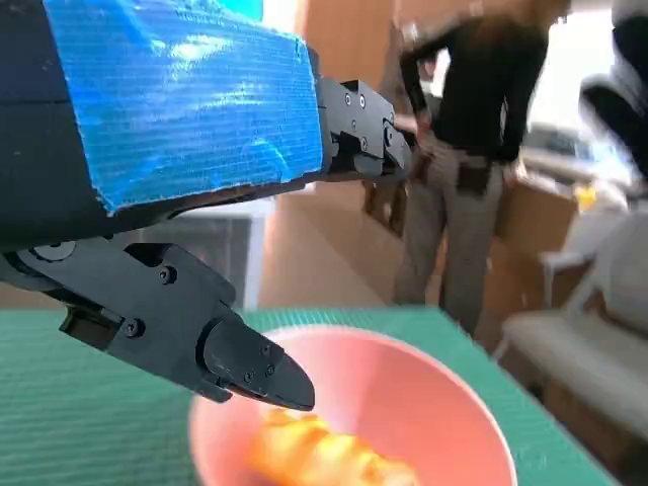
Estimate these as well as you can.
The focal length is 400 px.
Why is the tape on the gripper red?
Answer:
The tape on the gripper is blue, not red.
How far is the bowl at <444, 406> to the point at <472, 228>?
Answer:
~110 cm
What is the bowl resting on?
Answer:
A green tabletop
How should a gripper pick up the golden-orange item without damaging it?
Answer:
Gently, with a light squeeze
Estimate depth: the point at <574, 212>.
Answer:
~125 cm
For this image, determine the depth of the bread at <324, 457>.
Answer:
~20 cm
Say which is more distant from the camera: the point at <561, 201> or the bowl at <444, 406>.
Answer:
the point at <561, 201>
